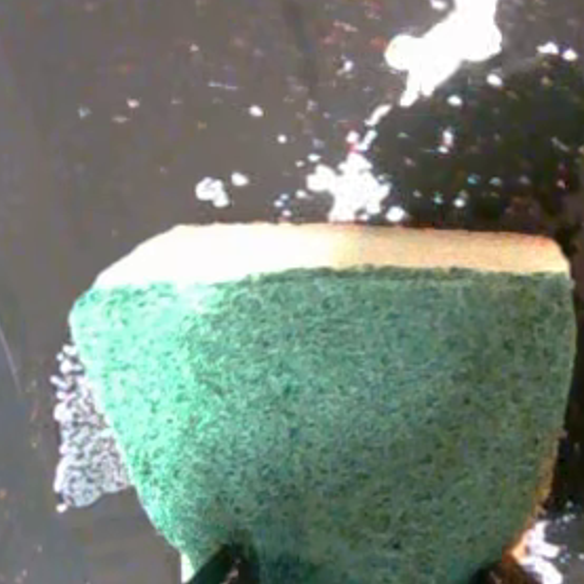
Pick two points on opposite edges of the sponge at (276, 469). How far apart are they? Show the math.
True size ≈ 5.3 cm
Opposite edges: (125, 469), (553, 469)
Apparent size = 553 - 125 = 428 px
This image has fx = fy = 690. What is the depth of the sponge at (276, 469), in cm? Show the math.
Depth = focal length * true size / apparent size = 690 * 5.3 / 428 = 8.5 cm
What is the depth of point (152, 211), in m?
0.106
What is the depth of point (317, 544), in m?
0.085
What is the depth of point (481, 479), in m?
0.082
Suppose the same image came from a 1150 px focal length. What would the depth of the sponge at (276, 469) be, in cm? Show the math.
Depth = focal length * true size / apparent size = 1150 * 5.3 / 428 = 14.2 cm
